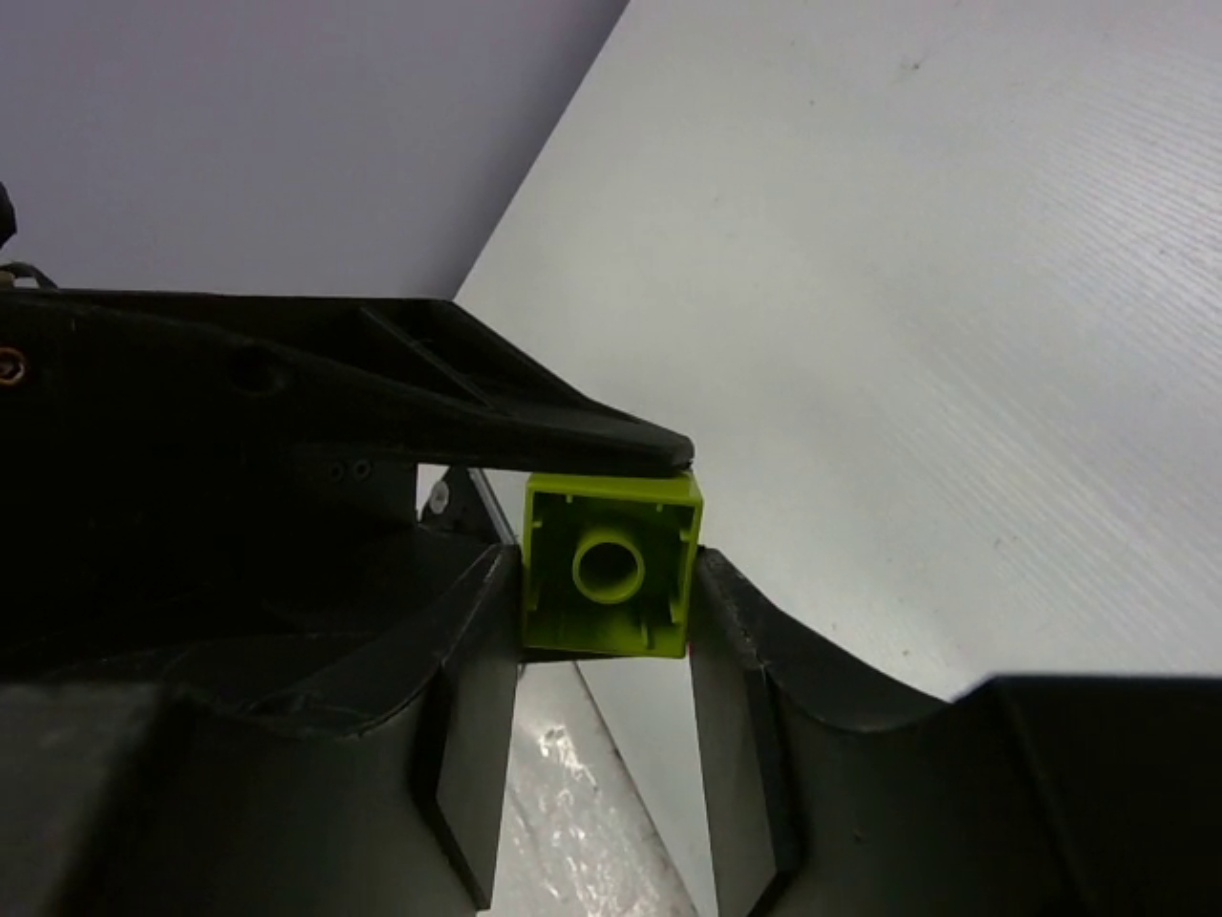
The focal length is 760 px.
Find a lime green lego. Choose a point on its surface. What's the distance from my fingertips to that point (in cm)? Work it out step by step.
Where the fingertips would meet: pixel (604, 561), depth ≈ 14.9 cm
Lime green lego: pixel (608, 543), depth ≈ 14.5 cm
Forward = object depth - fingertip depth = 14.5 - 14.9 = -0.4 cm
Right of the fingertips ≈ 0.1 cm
Down from the fingertips ≈ -0.4 cm
Total distance = √(forward² + right² + down²) = √((-0.4)² + 0.1² + (-0.4)²) = 0.6 cm
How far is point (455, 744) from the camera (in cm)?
8.3
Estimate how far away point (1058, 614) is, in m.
0.318
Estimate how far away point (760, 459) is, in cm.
44.2
